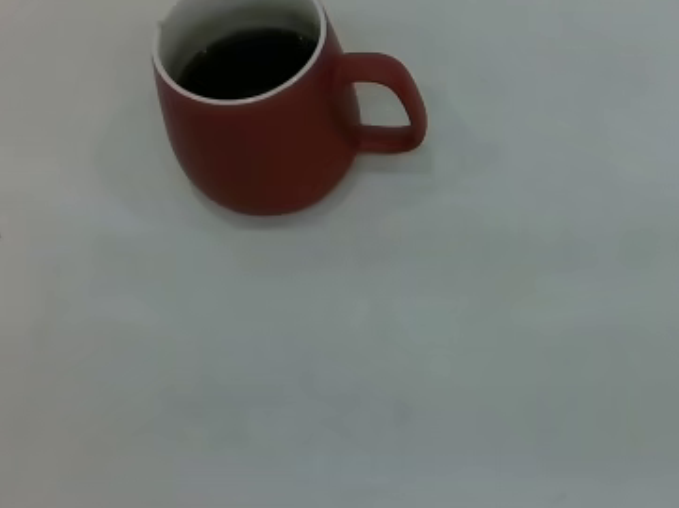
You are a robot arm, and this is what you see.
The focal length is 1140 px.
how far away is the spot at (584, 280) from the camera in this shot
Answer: The depth is 54.0 cm.
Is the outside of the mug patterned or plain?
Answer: The outside of the mug is plain, with no visible pattern.
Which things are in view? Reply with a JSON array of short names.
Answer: ["mug", "dark liquid", "pale tabletop"]
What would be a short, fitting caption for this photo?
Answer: Mug of dark drink on a pale surface
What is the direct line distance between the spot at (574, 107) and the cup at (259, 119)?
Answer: Roughly 17.8 cm.
